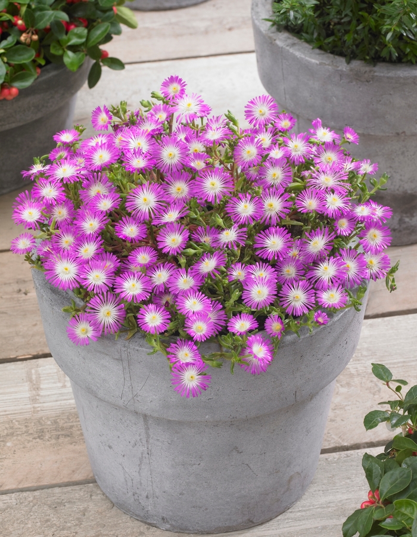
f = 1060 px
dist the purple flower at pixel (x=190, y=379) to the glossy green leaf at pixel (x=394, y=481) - 20.3 centimetres
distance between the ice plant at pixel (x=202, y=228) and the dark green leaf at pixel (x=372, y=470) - 27.4 centimetres
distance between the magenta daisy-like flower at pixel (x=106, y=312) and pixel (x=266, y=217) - 17.2 centimetres
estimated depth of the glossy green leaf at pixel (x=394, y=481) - 93.6 centimetres
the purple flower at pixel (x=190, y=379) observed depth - 93.1 centimetres
